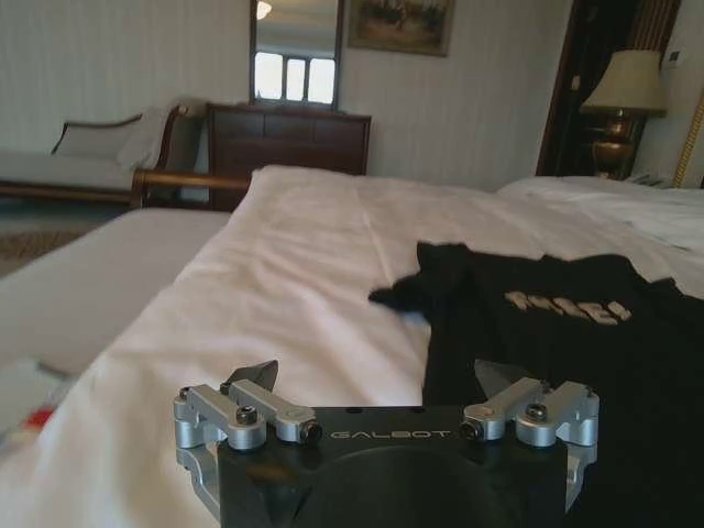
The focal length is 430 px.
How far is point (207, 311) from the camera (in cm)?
47.3
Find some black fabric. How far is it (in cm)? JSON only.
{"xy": [585, 321], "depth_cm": 54.5}
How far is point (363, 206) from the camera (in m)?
1.05
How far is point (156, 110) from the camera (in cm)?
312.1
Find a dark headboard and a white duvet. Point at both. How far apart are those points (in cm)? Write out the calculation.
Dark headboard: pixel (253, 136), depth ≈ 308.6 cm
White duvet: pixel (277, 288), depth ≈ 54.8 cm
Offset in the image plane ≈ 115.8 cm
Depth offset = 308.6 - 54.8 = 253.8 cm
Distance = √(offset in the image plane² + depth offset²) = √(115.8² + 253.8²) = 279.0 cm
